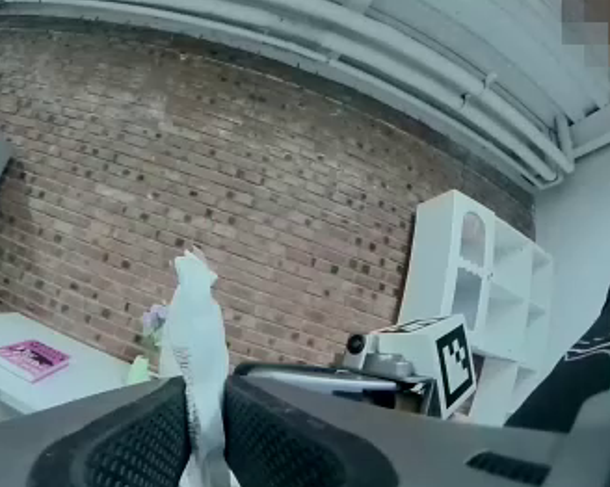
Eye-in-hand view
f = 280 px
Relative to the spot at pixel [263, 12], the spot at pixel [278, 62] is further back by 1 foot.
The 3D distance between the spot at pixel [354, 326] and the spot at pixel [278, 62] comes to 5 feet.
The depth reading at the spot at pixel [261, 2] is 4 feet.
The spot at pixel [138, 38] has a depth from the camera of 4 feet.
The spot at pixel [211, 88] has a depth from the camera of 5 feet.
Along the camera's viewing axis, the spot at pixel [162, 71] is 4 feet out.
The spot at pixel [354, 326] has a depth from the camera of 5 feet.
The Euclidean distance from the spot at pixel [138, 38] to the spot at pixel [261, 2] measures 3 feet.
